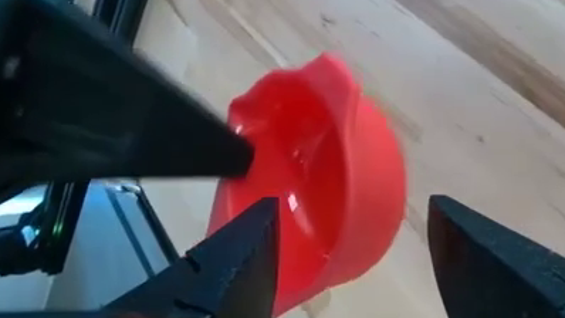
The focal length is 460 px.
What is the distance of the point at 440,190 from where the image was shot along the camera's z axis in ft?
0.840

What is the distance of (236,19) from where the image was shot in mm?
381

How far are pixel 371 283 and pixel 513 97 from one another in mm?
145

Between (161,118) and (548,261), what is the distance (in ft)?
0.326

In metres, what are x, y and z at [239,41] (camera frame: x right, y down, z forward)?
(-0.035, -0.097, 0.380)

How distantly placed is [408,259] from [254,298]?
0.707ft

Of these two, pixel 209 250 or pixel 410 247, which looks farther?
pixel 410 247

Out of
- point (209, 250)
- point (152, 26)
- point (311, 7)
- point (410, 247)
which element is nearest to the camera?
point (209, 250)

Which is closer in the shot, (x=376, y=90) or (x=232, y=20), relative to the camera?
(x=376, y=90)

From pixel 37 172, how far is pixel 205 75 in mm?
311

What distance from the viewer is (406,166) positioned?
27.1 cm

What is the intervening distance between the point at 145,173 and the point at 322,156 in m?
0.052

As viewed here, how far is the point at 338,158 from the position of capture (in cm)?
13.6

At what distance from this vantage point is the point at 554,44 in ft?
0.679

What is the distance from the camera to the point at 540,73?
213mm

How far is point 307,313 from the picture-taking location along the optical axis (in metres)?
0.341

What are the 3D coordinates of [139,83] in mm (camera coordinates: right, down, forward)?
(-37, -20, 123)

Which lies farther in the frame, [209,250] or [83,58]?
[83,58]

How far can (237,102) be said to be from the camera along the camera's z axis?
0.142 m

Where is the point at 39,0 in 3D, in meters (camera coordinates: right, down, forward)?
(-0.053, -0.034, 0.101)

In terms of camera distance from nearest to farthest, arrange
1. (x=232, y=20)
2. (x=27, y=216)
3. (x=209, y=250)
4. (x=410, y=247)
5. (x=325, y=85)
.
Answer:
(x=209, y=250) → (x=325, y=85) → (x=410, y=247) → (x=232, y=20) → (x=27, y=216)

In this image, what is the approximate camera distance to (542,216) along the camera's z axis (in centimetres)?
21.7

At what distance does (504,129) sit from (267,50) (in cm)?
19.2
